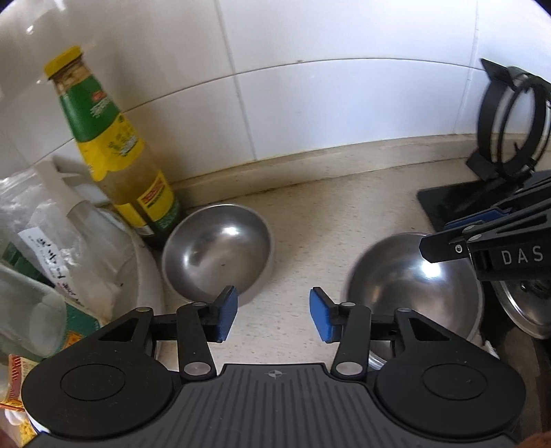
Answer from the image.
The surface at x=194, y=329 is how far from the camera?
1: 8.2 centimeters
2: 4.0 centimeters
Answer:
1
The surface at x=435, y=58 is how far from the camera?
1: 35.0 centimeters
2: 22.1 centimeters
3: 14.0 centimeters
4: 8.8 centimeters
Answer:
2
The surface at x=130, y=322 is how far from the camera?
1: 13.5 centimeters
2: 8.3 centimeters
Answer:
2
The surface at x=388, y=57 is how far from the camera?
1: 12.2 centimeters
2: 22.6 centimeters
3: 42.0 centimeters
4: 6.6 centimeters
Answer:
2
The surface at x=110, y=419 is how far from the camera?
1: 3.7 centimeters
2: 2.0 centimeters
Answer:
1
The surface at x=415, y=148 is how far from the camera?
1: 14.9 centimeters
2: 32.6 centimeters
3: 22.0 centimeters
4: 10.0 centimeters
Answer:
2
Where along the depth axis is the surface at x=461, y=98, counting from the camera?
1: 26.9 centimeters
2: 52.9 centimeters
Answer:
1
